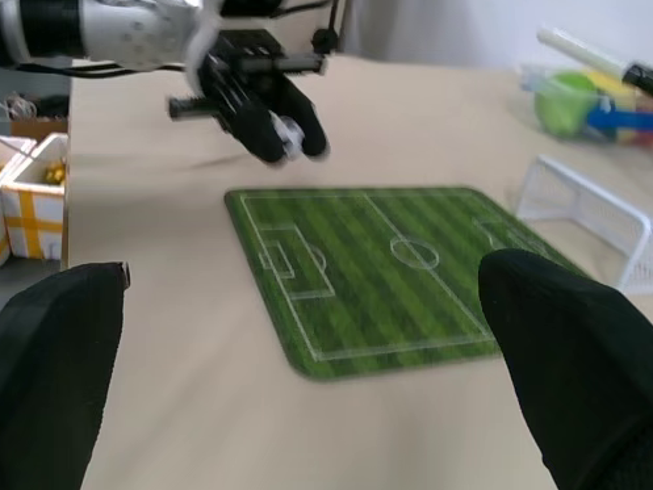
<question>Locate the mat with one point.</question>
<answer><398, 279></answer>
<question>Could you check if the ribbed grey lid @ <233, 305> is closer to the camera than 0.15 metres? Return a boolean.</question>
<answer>I can't see the ribbed grey lid here.</answer>
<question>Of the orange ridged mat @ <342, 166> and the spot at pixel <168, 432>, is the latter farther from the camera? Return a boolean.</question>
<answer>This photo doesn't show any orange ridged mat.</answer>
